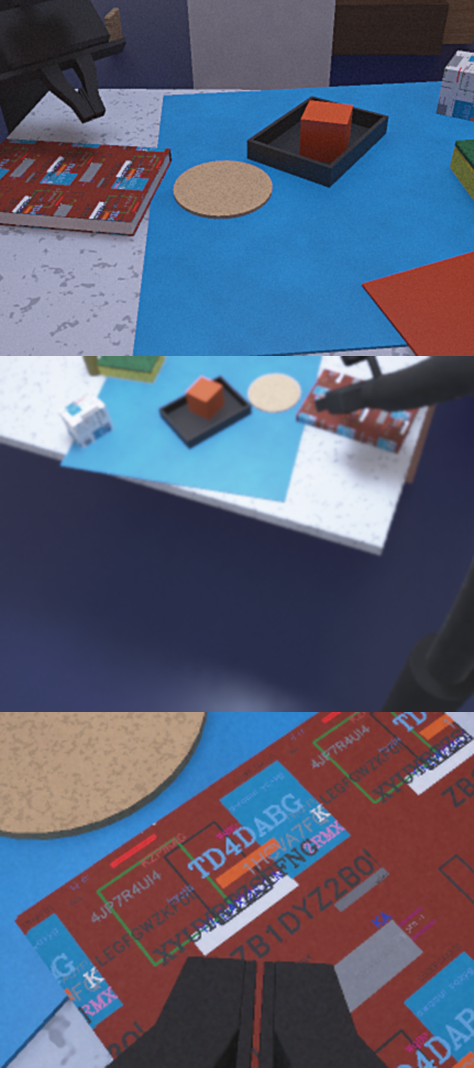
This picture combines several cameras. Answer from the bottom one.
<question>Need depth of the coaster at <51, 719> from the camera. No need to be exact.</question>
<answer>21 cm, roughly.</answer>
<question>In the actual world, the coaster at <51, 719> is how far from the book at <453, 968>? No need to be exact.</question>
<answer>About 14 cm.</answer>
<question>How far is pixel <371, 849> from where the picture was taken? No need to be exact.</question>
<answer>About 17 cm.</answer>
